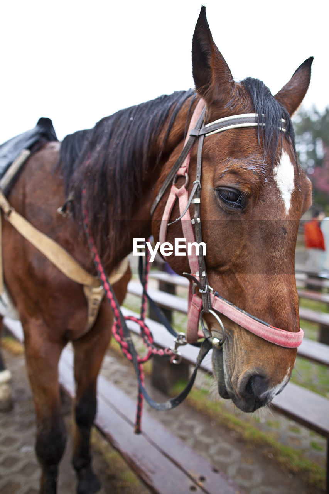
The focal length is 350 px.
(1) Estimate depth: the spot at pixel (96, 185).
Solution: Approx. 82.5cm.
(2) Say the depth of the metal buckle at pixel (209, 333).
Solution: Approx. 65.5cm.
(3) Distance of the bridle at pixel (195, 274) from the lens?
Solution: Approx. 64.9cm.
(4) What's the depth to the spot at pixel (263, 285)?
Solution: Approx. 56.8cm.
(5) What is the true 3D distance from the metal buckle at pixel (209, 333) to the bridle at pixel (195, 274)?
Solution: Approx. 11.2cm.
